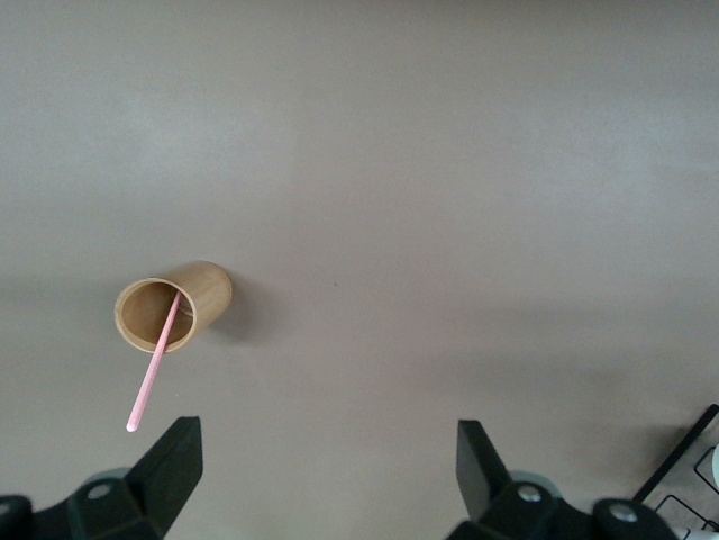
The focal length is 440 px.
(1) Which side edge, right or left, could the brown cup near (164, 306) reach with the shorter sideways trip?
Solution: left
(2) If the chopstick near (155, 366) were removed, would the number of items to the right of the gripper, from the camera's view, go down?
Solution: no
(3) Is it false that the brown cup near (164, 306) sits right of the photo's centre?
Solution: yes
(4) To grab the chopstick near (155, 366), should the gripper head left or right in the camera's view?
Solution: left
